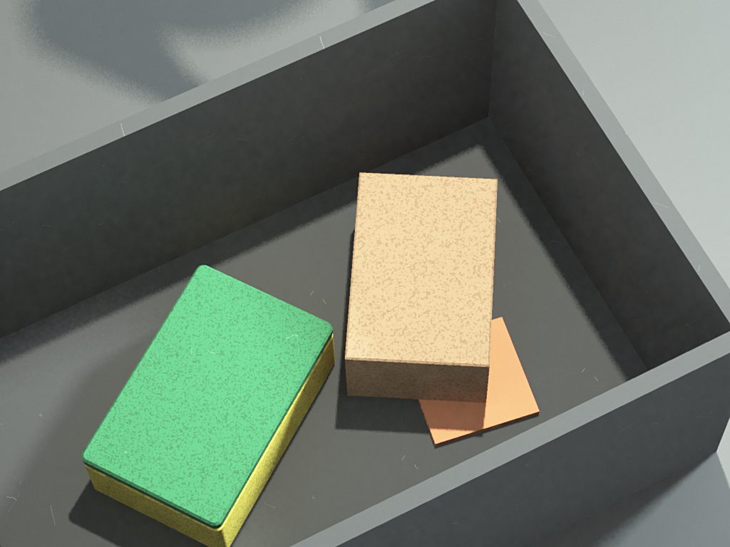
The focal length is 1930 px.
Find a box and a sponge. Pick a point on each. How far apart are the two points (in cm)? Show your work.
Box: at (421, 288), depth ≈ 82.3 cm
Sponge: at (211, 407), depth ≈ 80.8 cm
Difference across the image ≈ 10.1 cm
Depth difference = 82.3 - 80.8 = 1.5 cm
Straight-line distance = √(difference across the image² + depth difference²) = √(10.1² + 1.5²) = 10.2 cm
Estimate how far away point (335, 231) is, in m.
0.885
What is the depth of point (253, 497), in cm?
81.9
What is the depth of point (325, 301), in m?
0.870
